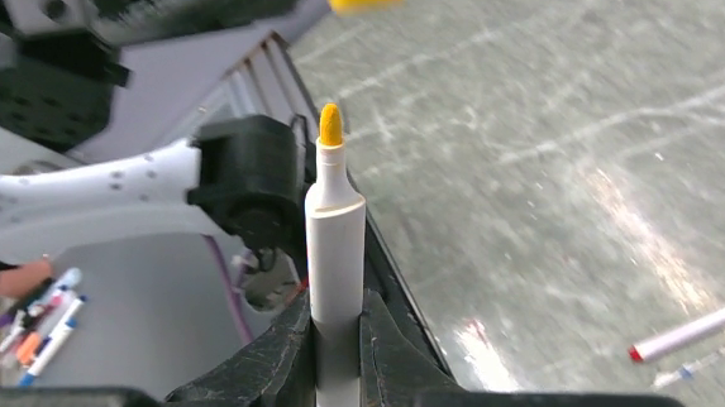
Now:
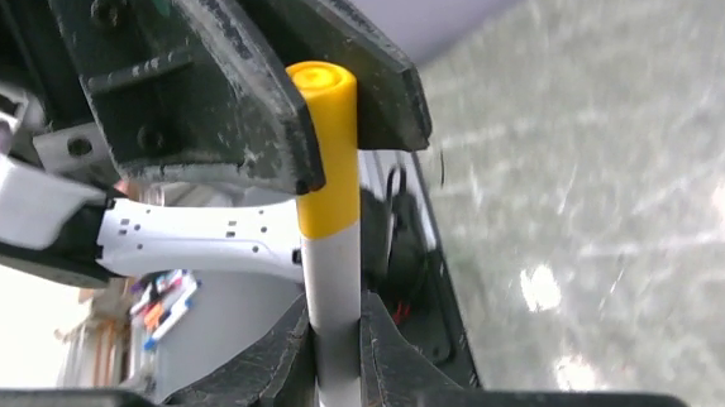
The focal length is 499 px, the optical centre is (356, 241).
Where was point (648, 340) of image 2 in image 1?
[584, 226]
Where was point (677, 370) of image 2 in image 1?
[619, 247]
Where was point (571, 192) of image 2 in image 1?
[480, 108]
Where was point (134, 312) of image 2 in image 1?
[3, 350]
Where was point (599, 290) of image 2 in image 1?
[525, 191]
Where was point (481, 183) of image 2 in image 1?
[387, 120]
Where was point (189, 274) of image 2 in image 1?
[69, 291]
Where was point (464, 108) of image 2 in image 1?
[359, 55]
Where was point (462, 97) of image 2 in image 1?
[355, 47]
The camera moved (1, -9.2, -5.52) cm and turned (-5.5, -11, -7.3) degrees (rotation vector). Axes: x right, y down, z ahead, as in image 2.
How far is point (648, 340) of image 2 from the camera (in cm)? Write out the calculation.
In image 1: (584, 226)
Lens distortion: small
Corrected for the turn = (584, 226) rotated by (5.5, 11, 7.3) degrees = (717, 213)
Parallax in y = 213 - 340 = -127 px
Pixels from centre = 213 - 241 = -28 px
Depth = (focal length × move down - pixels from centre × move ahead) / parallax = (499 × (-9.2) - (-28) × (-5.52)) / (-127) = (-4590.8 - 154.56) / (-127) = -4745.36 / (-127) = 37.4 cm
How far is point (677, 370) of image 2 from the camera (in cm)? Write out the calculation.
In image 1: (619, 247)
Lens distortion: small
Corrected for the turn = (619, 247) rotated by (5.5, 11, 7.3) degrees = (757, 241)
Parallax in y = 241 - 370 = -129 px
Pixels from centre = 241 - 241 = 0 px
Depth = (focal length × move down - pixels from centre × move ahead) / parallax = (499 × (-9.2) - 0 × (-5.52)) / (-129) = (-4590.8 - 0) / (-129) = -4590.8 / (-129) = 35.6 cm
